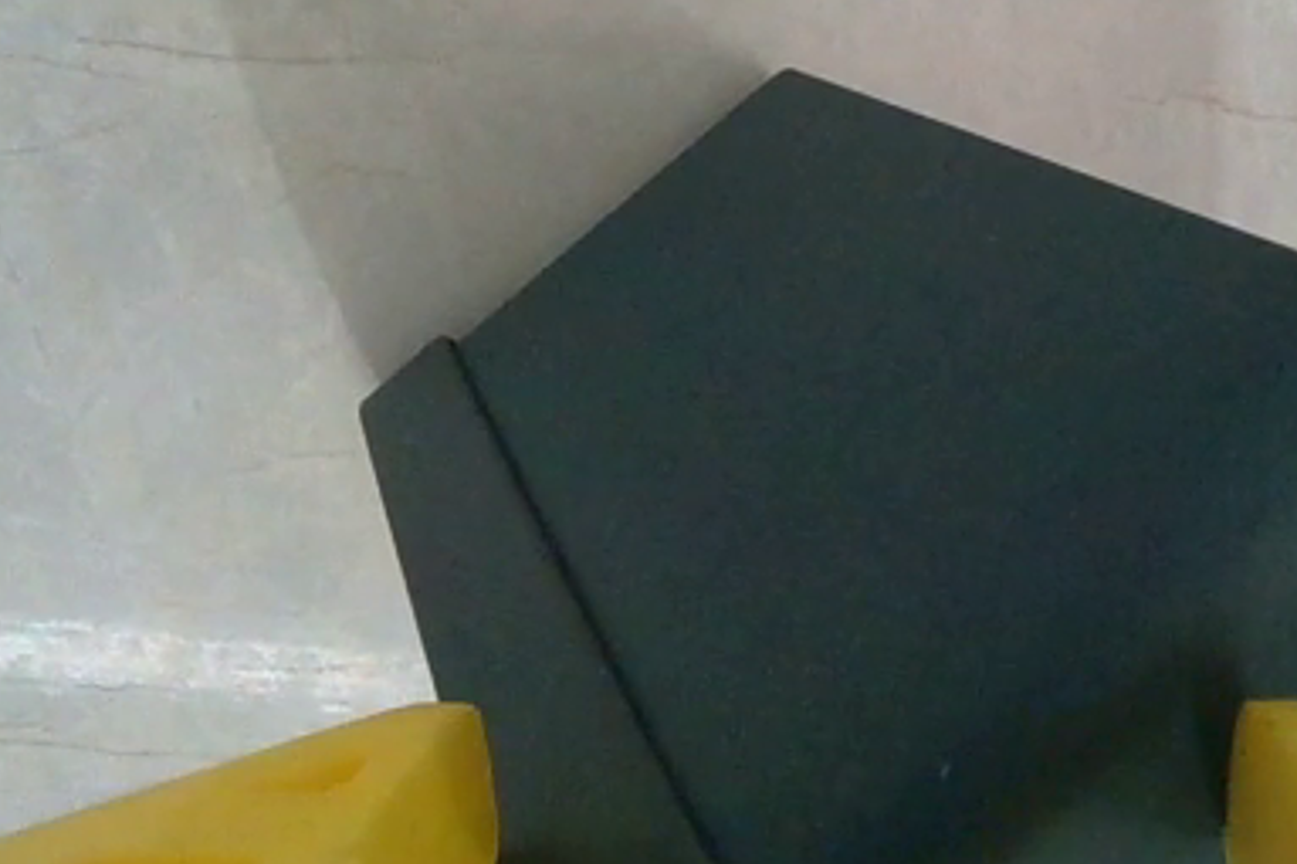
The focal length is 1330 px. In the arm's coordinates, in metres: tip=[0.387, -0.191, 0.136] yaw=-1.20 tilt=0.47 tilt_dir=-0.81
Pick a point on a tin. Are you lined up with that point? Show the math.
Tin: at (970, 472)
Spot straight below the gripper: (858, 775)
Error right in the picture ≈ 0.013 m
Error up in the picture ≈ 0.017 m
Picture right, in the arm's axes = (cos(yaw), sin(yaw)) = (cos(-1.20), sin(-1.20)) = (0.362, -0.932)
Picture up, in the arm's axes = (-sin(yaw), cos(yaw)) = (0.932, 0.362)
Move = error right × picture right + error up × picture up = 0.013 × (0.362, -0.932) + 0.017 × (0.932, 0.362) = (0.021, -0.006) m
Goal = tip + move = (0.387, -0.191) + (0.021, -0.006) = (0.408, -0.197) m
Distance to move = √(0.021² + (-0.006)²) = 0.022 m
Lined up (within 0.02 m)? 0.022 ≥ 0.02, so no
